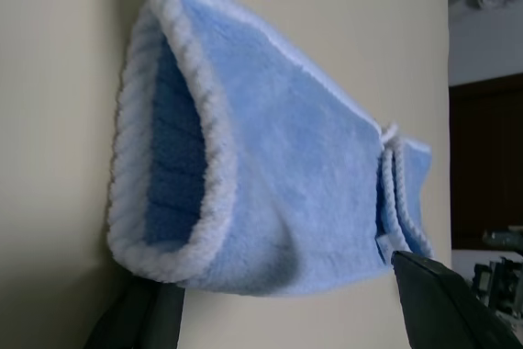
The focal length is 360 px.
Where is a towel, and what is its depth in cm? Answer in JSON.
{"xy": [220, 101], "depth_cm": 10.0}
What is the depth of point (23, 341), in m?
0.092
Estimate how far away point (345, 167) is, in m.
0.204
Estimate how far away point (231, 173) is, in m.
0.100
